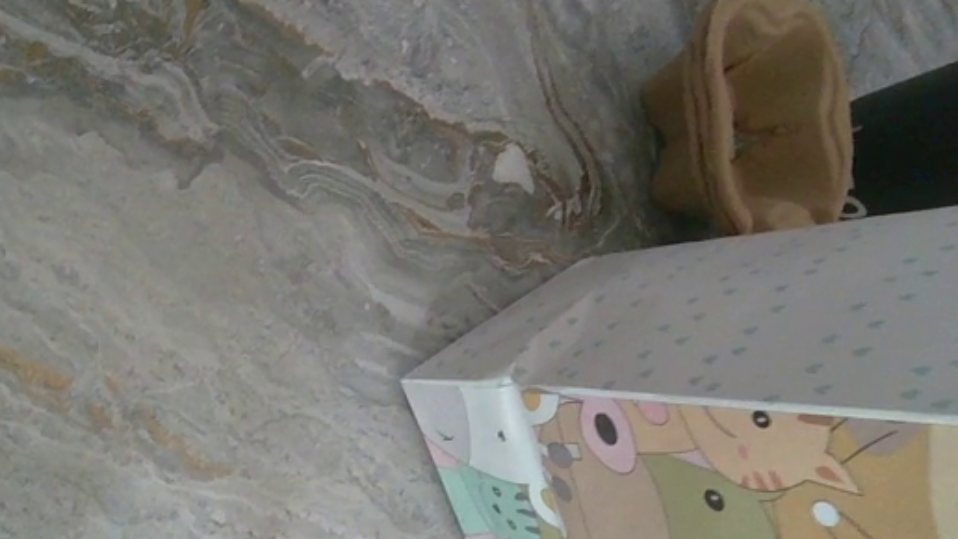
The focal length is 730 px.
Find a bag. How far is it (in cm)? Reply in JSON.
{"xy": [749, 110], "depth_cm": 35.2}
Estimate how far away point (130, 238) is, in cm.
21.2
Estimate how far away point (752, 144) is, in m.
0.354
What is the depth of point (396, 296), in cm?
26.3
